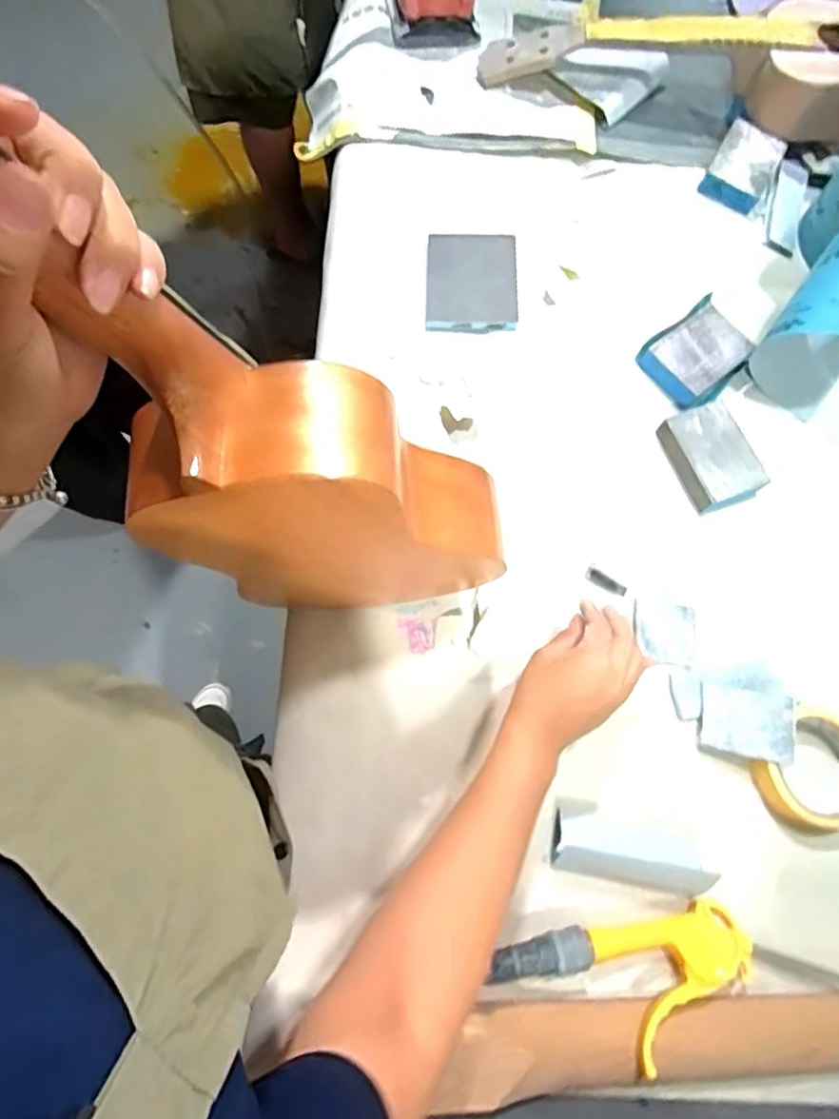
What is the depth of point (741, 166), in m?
0.69
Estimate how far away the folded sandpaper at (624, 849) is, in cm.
46.0
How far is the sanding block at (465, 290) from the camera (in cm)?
63.3
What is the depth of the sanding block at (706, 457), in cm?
58.1
